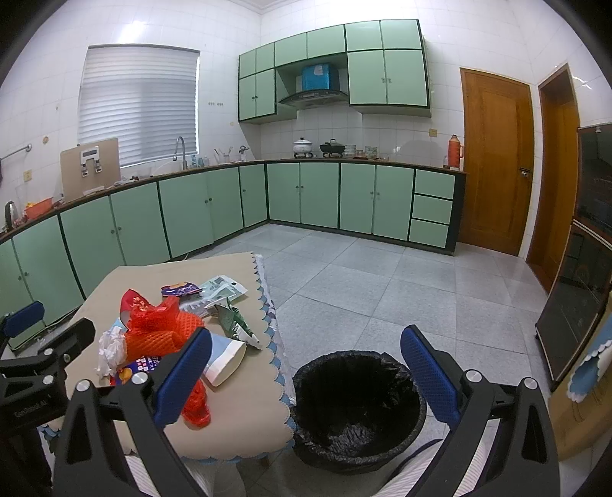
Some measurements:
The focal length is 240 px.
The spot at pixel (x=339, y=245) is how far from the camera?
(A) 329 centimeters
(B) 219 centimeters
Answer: (B) 219 centimeters
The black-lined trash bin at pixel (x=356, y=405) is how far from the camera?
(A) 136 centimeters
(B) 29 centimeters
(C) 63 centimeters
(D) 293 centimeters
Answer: (C) 63 centimeters
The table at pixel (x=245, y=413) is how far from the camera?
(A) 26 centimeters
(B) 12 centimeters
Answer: (A) 26 centimeters
